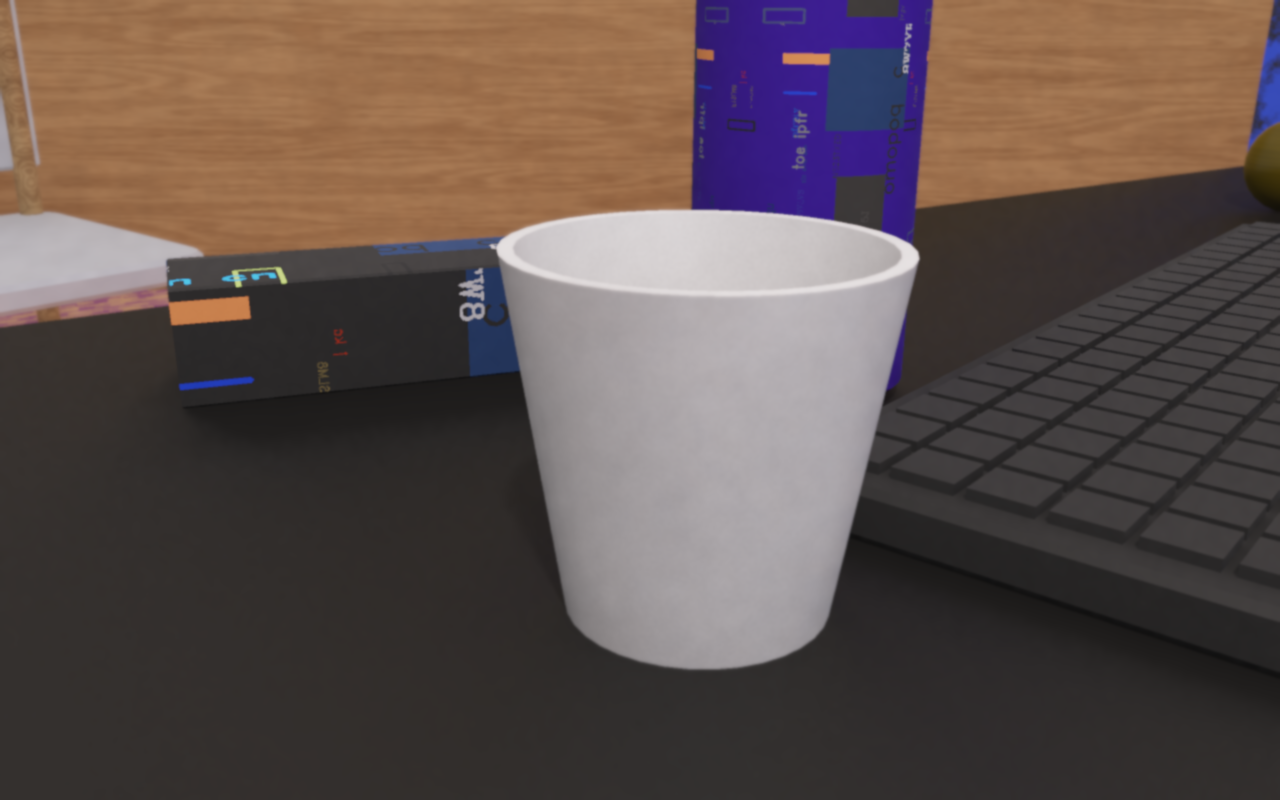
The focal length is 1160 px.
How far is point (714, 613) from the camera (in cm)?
21.4
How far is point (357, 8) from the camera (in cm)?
288.2
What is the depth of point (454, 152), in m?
3.02
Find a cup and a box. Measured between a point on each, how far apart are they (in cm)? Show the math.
Cup: at (703, 417), depth: about 19.5 cm
Box: at (337, 319), depth: about 36.6 cm
Difference across the image: about 11.0 cm
Depth difference = 36.6 - 19.5 = 17.1 cm
Distance = sqrt(difference across the image^2 + depth difference^2) = sqrt(11.0^2 + 17.1^2) = 20.3 cm
